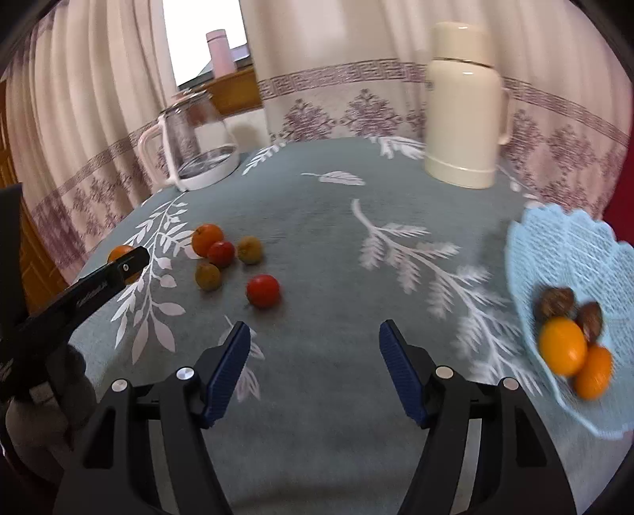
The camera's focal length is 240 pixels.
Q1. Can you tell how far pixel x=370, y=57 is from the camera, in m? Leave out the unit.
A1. 0.373

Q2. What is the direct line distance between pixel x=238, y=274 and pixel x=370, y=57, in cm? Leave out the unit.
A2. 50.6

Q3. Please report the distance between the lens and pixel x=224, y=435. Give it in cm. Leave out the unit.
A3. 12.1

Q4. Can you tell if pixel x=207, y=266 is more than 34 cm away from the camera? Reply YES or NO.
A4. NO

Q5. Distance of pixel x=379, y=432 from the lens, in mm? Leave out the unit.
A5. 113

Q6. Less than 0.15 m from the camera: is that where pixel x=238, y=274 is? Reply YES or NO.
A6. NO

